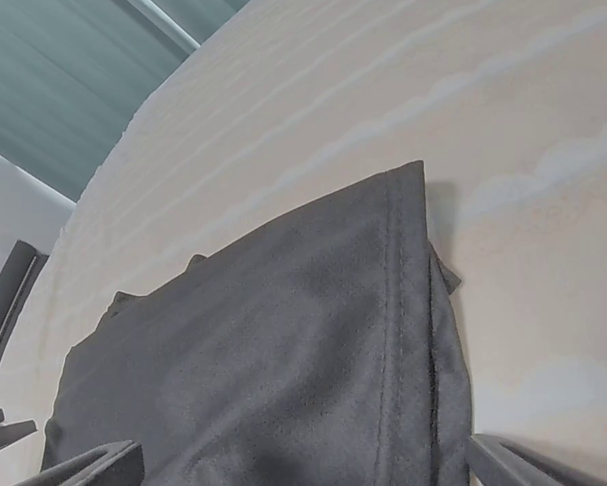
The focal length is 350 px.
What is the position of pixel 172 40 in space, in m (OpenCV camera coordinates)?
(-0.592, -0.941, 1.464)

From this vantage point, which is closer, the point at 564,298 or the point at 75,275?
the point at 564,298

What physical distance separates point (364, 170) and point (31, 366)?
0.586 m

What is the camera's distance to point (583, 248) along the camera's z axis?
0.316ft

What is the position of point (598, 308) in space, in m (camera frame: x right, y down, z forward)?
(0.086, 0.017, 0.085)

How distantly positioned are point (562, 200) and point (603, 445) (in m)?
0.080

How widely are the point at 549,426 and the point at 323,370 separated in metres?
0.070

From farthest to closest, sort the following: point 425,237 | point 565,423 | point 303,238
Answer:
1. point 303,238
2. point 425,237
3. point 565,423

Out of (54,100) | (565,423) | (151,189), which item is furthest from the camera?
(54,100)

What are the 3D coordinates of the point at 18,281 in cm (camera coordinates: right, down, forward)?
(-179.7, 21.5, 185.0)

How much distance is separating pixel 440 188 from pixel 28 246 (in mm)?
2602

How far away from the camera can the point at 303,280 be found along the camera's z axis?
13.2 centimetres

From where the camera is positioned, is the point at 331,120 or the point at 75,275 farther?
the point at 75,275

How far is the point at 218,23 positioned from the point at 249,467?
171.5cm

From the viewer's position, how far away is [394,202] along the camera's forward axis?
12.8 centimetres

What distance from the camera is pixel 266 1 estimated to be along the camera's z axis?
2.616 feet

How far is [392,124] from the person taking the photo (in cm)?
19.0

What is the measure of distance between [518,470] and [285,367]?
78 millimetres

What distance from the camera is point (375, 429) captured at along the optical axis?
9.4 centimetres

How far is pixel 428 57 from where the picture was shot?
0.671ft

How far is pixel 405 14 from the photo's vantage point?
0.258 meters

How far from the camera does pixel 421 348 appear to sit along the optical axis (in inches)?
4.03

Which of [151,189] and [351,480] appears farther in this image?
[151,189]
